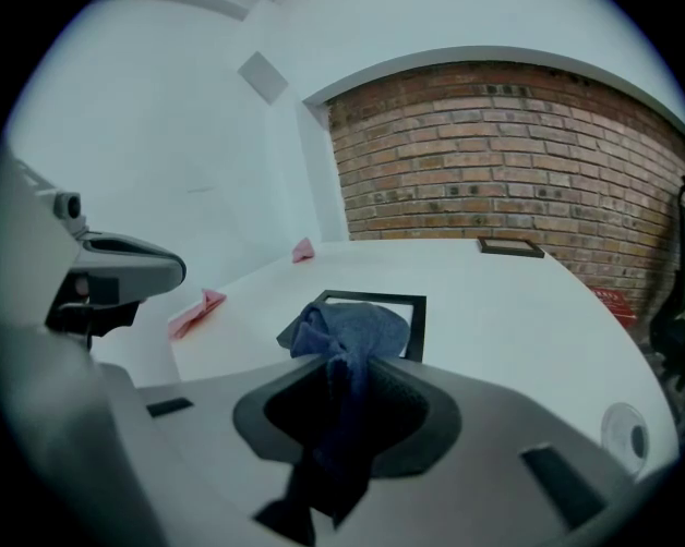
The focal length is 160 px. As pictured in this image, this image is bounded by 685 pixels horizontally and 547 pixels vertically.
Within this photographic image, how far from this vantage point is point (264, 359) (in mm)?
160

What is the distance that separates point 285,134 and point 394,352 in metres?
0.845

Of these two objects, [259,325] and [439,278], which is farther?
[439,278]

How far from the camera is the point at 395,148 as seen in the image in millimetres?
565

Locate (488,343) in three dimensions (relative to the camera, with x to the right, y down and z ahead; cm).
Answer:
(13.7, 6.7, 11.6)

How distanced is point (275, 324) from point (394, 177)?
2.294 feet

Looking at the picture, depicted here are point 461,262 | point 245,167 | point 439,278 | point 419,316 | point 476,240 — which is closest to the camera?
point 419,316

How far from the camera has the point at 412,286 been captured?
24.0 cm

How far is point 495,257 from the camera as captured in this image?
0.264 metres

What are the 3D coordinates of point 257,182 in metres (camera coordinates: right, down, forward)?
(-0.339, -0.363, 0.569)

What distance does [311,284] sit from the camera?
316 mm

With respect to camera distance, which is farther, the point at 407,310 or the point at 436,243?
the point at 436,243

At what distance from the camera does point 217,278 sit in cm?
47.7

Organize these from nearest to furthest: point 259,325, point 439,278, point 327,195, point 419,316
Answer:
point 419,316
point 259,325
point 439,278
point 327,195

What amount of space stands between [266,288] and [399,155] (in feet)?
2.278

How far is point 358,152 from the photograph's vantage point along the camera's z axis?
0.644m

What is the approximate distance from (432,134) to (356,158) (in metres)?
0.342

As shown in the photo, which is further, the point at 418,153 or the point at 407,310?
the point at 418,153

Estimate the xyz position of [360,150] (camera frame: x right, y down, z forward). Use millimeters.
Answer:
(78, -554, 637)

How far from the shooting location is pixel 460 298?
0.186m

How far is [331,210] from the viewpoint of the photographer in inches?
29.00

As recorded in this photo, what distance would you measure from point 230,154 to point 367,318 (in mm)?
722

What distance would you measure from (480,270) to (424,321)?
18.7cm
